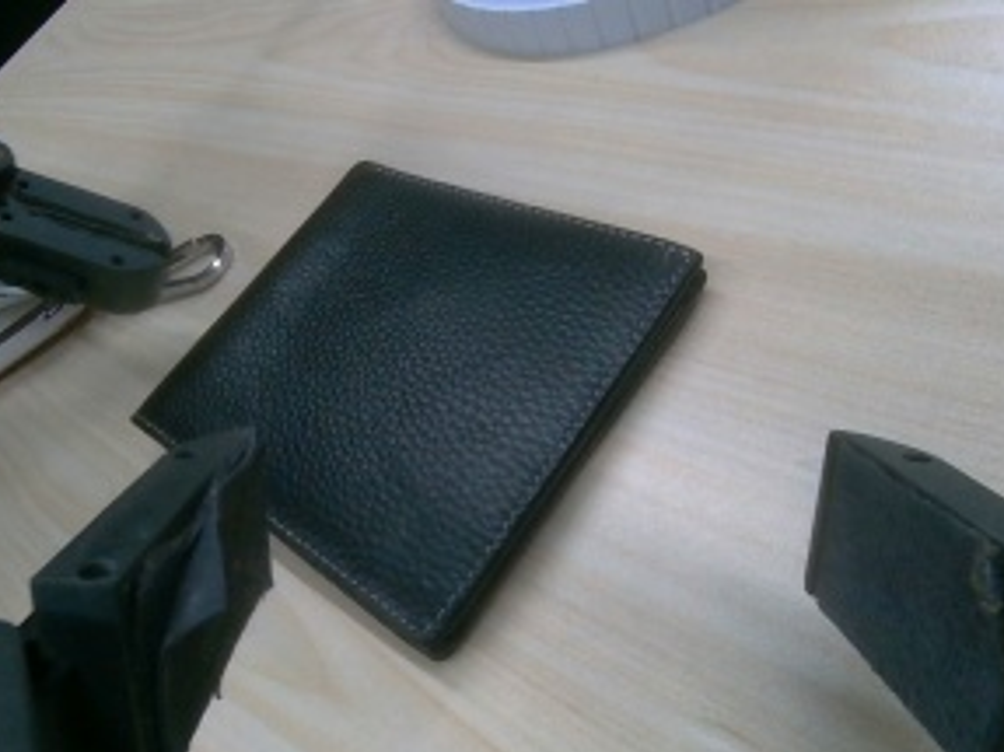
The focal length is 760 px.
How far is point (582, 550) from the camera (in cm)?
14.7
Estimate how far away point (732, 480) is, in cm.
14.2
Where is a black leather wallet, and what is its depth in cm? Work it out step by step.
Pixel: (435, 344)
Opposite edges: (290, 539), (520, 205)
Apparent size = sqrt((520 - 290)^2 + (539 - 205)^2) = 406 px
Real size ≈ 9.7 cm
Depth = focal length * real size / apparent size = 760 * 9.7 / 406 = 18.2 cm
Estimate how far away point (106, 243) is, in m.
0.195
